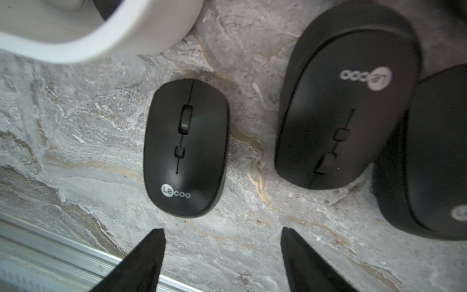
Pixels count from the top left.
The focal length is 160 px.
1. Hey, is the black mouse at <185, 149> within 4 in of your fingertips right now? (yes/no)
Yes.
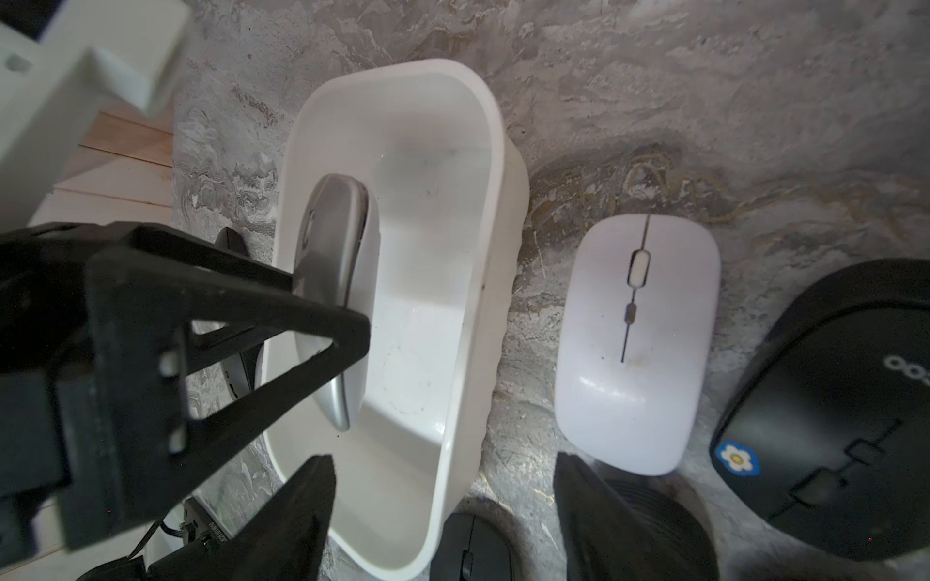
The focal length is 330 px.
2. Hey, is the white mouse at <635, 342> within 5.9 in of your fingertips right now? (yes/no)
Yes.
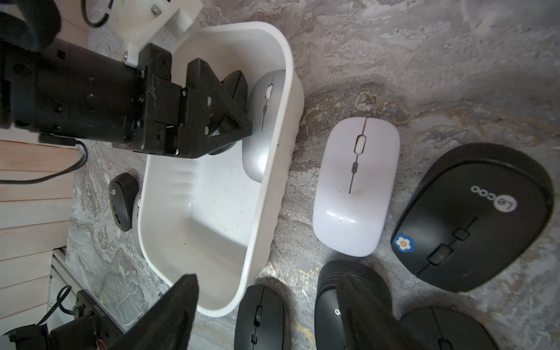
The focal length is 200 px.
3. Hey, is the white mouse at <356, 184> within 7 in of your fingertips right now? (yes/no)
Yes.
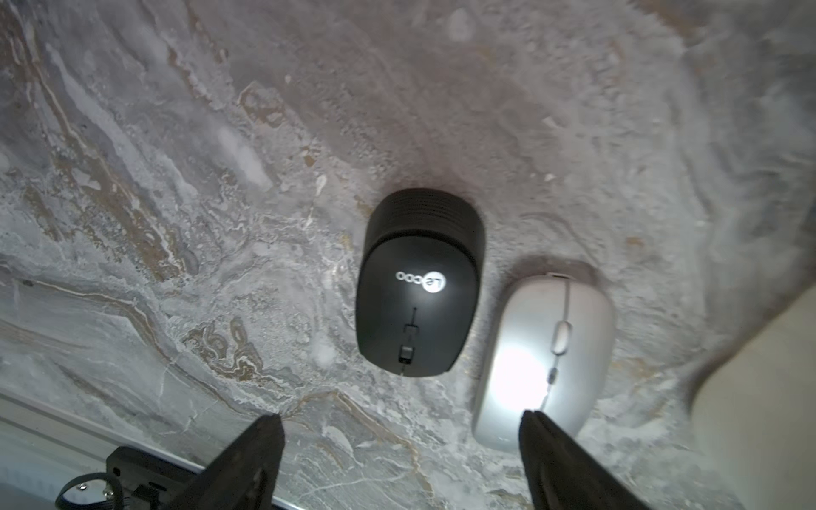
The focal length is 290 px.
4. Hey, is the black mouse at <419, 283> within 1 in of your fingertips right now? (yes/no)
No.
